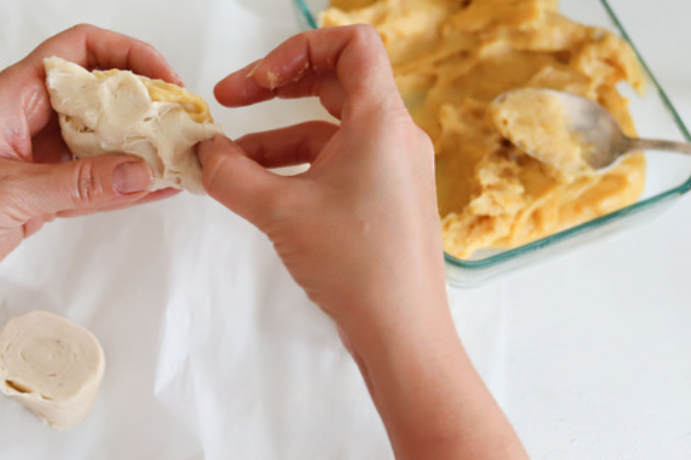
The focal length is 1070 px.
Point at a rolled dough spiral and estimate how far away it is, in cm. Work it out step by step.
Pixel: (47, 367)
Endpoints: (2, 330), (92, 402)
Apparent size = sqrt((92 - 2)**2 + (402 - 330)**2) = 115 px
Actual size ~ 5.5 cm
Depth = focal length * actual size / apparent size = 1070 * 5.5 / 115 = 51.2 cm
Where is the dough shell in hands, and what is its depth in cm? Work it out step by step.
Pixel: (131, 119)
Endpoints: (47, 81), (200, 163)
Apparent size = sqrt((200 - 47)**2 + (163 - 81)**2) = 174 px
Actual size ~ 7.5 cm
Depth = focal length * actual size / apparent size = 1070 * 7.5 / 174 = 46.1 cm
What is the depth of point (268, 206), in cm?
41.5
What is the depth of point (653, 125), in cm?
56.4
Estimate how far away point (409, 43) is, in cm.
59.5
